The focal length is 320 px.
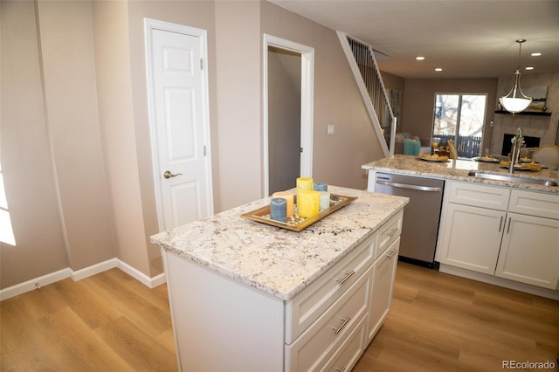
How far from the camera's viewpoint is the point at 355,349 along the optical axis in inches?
68.9

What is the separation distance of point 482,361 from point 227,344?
5.32 feet

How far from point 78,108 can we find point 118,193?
769 millimetres

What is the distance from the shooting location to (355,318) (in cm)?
164

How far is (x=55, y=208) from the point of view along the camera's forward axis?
2785 mm

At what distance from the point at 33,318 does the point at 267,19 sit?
3.06 meters

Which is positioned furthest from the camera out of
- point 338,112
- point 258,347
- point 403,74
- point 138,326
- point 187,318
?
point 403,74

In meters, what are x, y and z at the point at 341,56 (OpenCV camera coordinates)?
(0.80, -1.69, 4.22)

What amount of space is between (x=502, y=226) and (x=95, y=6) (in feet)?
12.3

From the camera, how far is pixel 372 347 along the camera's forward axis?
2.06m

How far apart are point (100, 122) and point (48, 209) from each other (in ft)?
2.80

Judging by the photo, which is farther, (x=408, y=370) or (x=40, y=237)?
(x=40, y=237)

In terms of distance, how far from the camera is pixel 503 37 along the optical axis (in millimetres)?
4254

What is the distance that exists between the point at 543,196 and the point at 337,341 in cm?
208

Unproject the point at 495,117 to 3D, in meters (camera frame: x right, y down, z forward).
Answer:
(6.10, -1.94, 9.14)

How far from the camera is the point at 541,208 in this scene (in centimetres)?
247

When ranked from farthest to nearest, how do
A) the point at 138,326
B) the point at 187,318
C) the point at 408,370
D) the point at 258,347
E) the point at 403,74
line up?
the point at 403,74 > the point at 138,326 > the point at 408,370 > the point at 187,318 > the point at 258,347

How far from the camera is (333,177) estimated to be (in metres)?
4.30

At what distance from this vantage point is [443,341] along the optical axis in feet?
6.96

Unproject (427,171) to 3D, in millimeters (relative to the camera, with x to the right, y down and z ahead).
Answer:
(1343, -131, 2938)

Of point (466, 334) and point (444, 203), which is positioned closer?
point (466, 334)

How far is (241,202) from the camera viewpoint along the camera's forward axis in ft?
10.6

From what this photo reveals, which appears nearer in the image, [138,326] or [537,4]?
[138,326]
